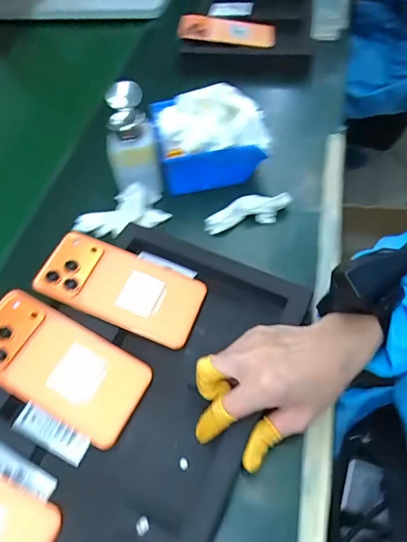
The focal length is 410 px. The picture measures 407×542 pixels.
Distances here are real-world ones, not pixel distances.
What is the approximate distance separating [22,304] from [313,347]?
10.53 inches

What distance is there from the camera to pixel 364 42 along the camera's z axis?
81.7 cm

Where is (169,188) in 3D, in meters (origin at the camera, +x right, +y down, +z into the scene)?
(-0.044, -0.106, 0.522)

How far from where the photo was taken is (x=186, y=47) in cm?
64.9

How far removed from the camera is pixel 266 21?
688 mm

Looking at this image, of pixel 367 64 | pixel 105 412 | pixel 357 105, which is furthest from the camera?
pixel 357 105

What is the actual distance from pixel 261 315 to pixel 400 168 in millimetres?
1303

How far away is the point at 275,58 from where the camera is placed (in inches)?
24.76

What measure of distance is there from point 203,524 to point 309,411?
0.11 m

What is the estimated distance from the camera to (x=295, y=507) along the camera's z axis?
1.152ft

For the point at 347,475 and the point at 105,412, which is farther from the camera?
the point at 347,475

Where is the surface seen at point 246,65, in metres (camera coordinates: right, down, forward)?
(0.069, -0.336, 0.658)

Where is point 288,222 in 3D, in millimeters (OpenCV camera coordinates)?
(103, -59, 497)

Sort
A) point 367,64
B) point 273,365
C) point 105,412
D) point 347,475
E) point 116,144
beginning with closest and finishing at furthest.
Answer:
point 273,365 → point 105,412 → point 347,475 → point 116,144 → point 367,64

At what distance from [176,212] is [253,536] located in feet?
1.11

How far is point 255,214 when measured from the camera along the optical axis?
1.607ft

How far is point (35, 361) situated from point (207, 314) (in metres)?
0.17

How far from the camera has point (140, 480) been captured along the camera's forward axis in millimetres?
338

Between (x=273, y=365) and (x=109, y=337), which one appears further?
(x=109, y=337)

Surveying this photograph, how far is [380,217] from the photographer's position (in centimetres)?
76.6

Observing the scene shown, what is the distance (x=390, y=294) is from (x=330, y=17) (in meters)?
0.62

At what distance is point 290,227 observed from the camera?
49.5 centimetres

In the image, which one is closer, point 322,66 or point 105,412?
point 105,412
